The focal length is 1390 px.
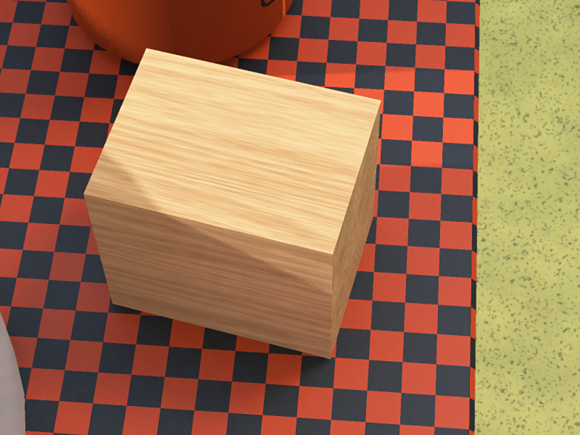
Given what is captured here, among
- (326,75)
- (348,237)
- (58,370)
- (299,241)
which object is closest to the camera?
(299,241)

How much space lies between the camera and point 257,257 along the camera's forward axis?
0.387m

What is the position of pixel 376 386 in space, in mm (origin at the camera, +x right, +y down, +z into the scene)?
(26, 52, 424)

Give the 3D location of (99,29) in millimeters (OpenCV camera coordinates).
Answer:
(-65, -65, 477)

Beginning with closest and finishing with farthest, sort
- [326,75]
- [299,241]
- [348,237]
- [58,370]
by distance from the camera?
[299,241] < [348,237] < [58,370] < [326,75]

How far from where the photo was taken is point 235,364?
0.429 metres

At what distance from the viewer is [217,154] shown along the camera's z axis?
1.283ft

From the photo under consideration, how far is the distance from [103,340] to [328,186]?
0.317 feet

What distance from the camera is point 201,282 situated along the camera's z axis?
16.13 inches

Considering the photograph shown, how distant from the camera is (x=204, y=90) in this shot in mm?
403

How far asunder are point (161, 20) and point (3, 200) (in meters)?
0.079

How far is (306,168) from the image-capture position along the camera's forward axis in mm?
388

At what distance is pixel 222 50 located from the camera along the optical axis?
478 mm

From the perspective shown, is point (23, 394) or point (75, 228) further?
point (75, 228)

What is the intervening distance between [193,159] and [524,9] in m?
1.244

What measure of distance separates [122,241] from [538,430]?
972 millimetres

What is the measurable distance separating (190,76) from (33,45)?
0.364ft

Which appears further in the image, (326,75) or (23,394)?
(326,75)

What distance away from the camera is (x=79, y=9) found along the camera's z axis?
1.570 ft

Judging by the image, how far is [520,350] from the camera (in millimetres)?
1356

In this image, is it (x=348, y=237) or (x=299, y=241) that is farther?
(x=348, y=237)

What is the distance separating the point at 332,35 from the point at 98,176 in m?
0.138

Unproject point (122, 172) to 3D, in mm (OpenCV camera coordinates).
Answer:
(-47, -13, 388)
